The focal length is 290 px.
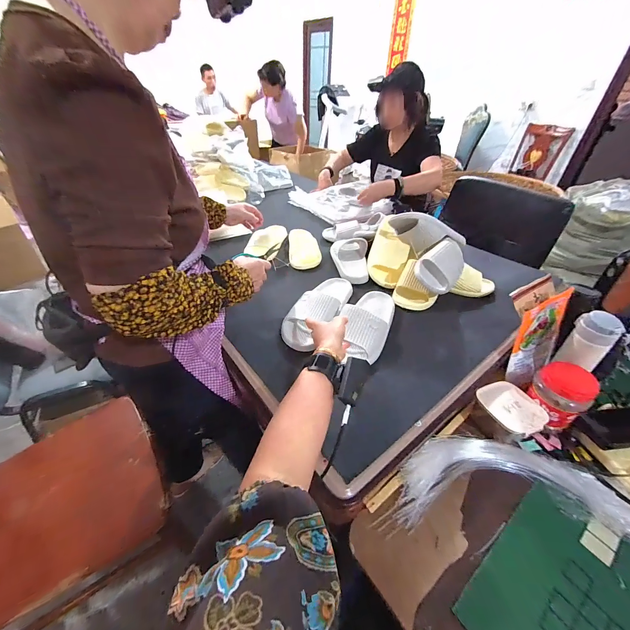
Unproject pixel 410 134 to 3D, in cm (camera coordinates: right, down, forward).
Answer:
(45.0, -84.8, 135.5)

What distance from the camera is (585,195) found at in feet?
5.946

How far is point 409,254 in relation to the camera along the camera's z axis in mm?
838

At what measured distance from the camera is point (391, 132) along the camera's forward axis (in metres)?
1.412

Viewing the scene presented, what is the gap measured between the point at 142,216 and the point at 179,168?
166 millimetres

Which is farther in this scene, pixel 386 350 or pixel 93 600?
pixel 93 600

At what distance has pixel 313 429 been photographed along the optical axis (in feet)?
1.166

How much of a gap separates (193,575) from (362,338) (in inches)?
17.82

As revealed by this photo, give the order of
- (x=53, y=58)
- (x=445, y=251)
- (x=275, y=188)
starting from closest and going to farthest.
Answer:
(x=53, y=58) → (x=445, y=251) → (x=275, y=188)

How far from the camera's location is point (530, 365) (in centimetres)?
66.3

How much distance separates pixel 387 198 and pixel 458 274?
63.2cm

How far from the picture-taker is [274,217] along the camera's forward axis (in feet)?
4.379

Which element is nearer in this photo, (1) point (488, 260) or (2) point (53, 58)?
(2) point (53, 58)

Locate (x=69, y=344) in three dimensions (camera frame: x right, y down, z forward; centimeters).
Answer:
(-49.2, 6.0, 57.8)

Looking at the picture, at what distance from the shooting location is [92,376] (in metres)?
0.968

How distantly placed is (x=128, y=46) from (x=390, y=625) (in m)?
0.948

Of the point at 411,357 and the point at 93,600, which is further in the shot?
the point at 93,600

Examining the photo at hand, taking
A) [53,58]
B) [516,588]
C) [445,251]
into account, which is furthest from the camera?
[445,251]

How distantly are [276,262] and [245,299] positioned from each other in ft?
1.185

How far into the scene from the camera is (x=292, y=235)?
1.015m

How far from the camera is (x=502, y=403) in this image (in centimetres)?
59.5

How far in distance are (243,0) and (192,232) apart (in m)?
0.366

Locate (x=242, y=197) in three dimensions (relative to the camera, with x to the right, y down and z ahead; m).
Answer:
(-0.338, -0.550, 1.350)
